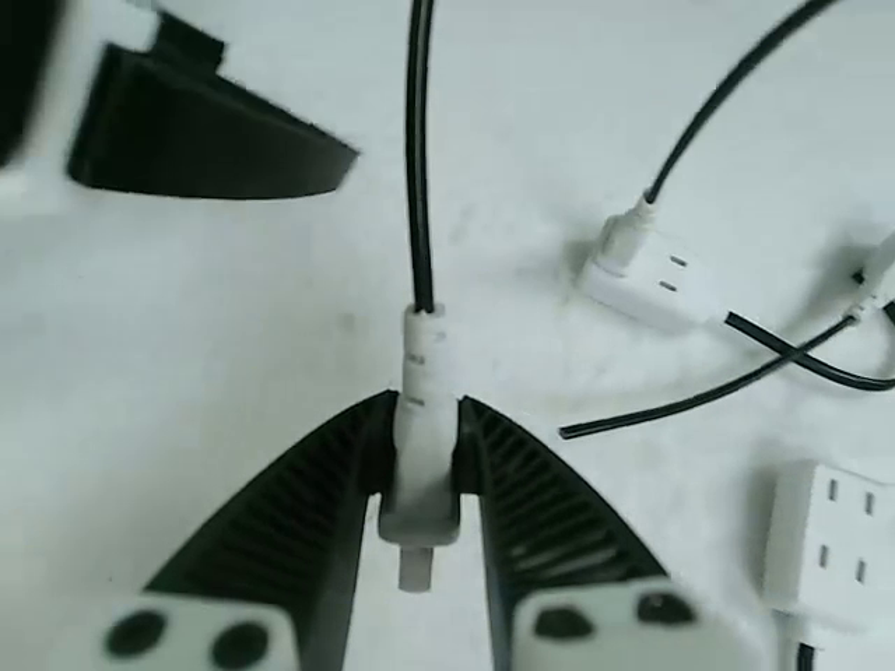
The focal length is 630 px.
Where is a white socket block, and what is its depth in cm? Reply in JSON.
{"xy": [828, 541], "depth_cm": 21.5}
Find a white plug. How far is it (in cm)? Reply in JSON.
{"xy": [418, 449], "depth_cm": 12.1}
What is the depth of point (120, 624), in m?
0.07
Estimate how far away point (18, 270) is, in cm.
26.0
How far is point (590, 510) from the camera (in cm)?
9.7
